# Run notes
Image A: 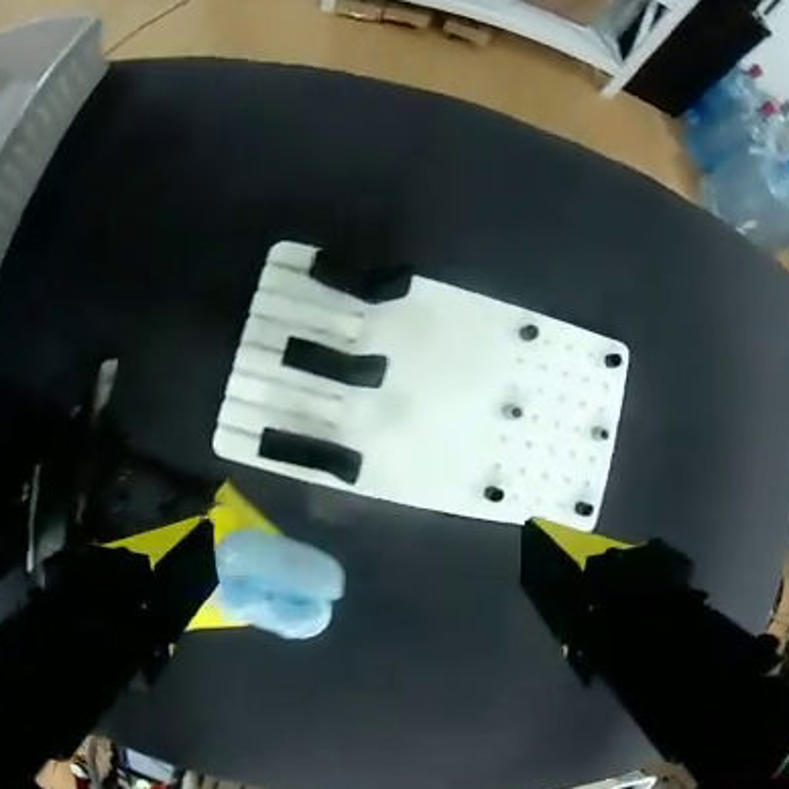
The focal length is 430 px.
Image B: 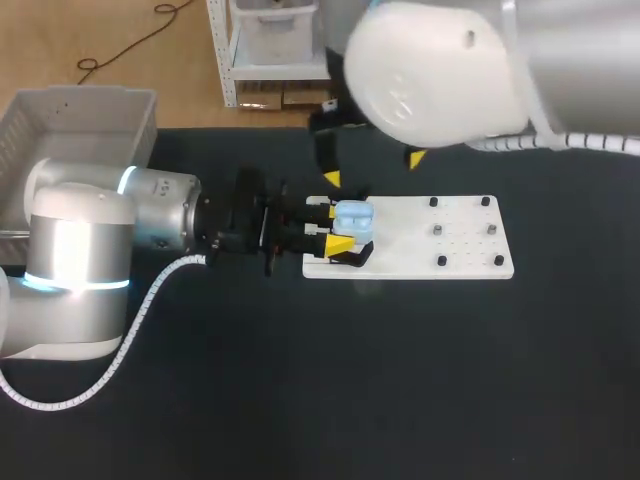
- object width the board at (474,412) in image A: 16.0 centimeters
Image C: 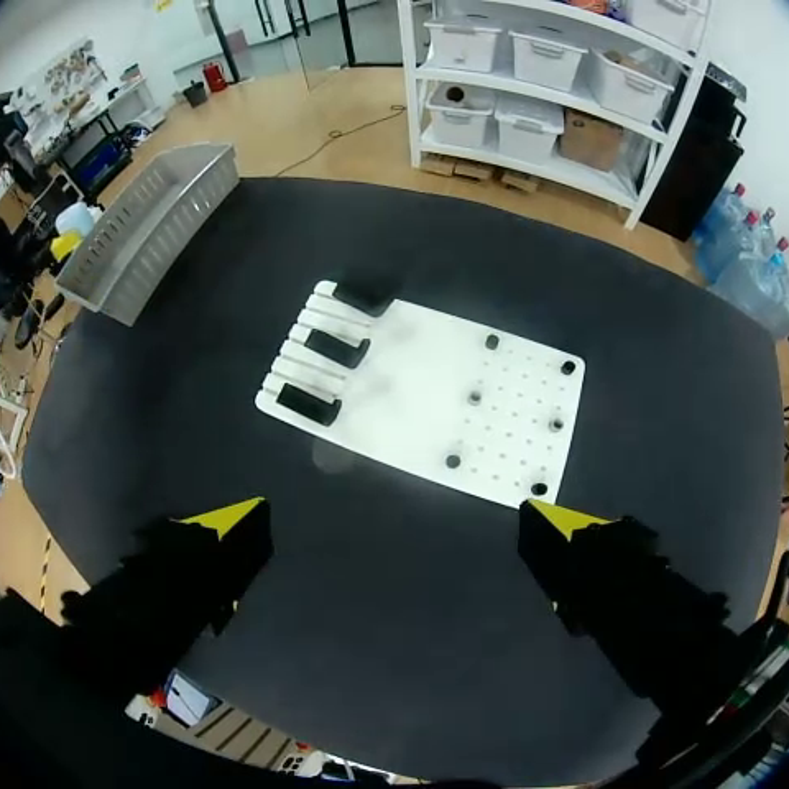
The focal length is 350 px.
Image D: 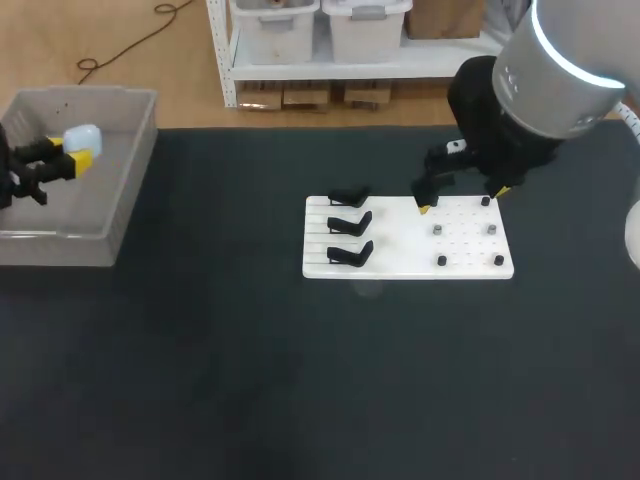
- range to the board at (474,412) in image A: 30.0 centimeters
